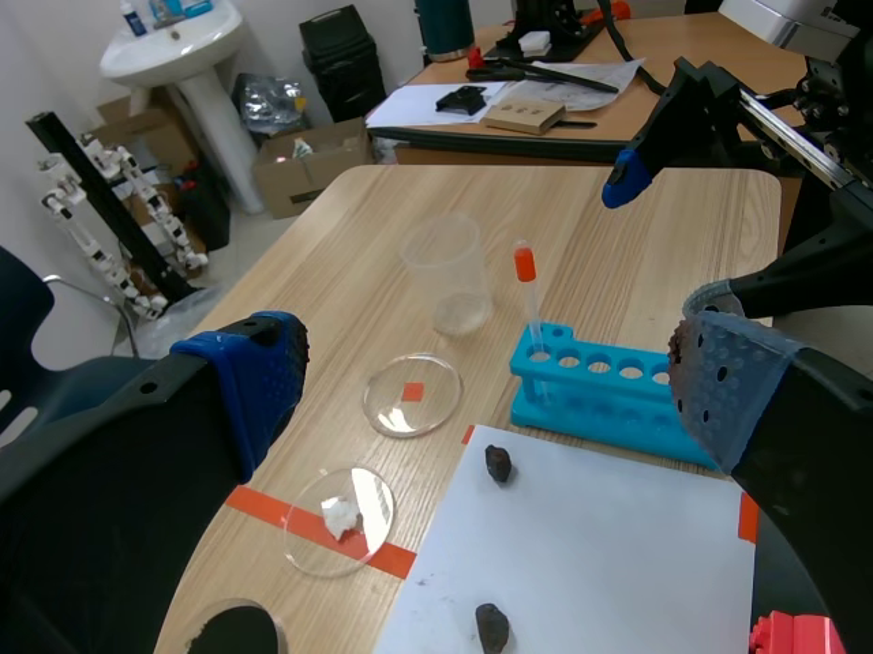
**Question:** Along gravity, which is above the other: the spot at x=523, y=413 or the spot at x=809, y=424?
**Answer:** The spot at x=809, y=424

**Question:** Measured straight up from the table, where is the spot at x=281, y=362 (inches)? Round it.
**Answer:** Approx. 12 in

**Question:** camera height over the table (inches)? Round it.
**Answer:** Approx. 15 in

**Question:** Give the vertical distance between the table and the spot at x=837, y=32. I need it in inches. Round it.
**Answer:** Approx. 11 in

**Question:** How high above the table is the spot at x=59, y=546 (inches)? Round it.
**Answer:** Approx. 13 in

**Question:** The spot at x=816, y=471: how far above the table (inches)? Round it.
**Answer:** Approx. 11 in

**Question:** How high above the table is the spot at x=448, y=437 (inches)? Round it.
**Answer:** Approx. 0 in

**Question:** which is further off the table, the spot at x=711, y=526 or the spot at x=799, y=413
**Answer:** The spot at x=799, y=413

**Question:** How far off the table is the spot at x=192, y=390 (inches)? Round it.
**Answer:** Approx. 12 in

